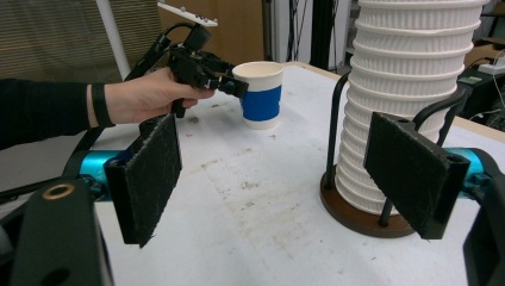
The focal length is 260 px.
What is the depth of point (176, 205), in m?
0.29
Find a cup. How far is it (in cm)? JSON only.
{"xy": [262, 80], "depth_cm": 37.7}
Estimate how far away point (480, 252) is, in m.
0.06
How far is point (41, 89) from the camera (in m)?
0.33
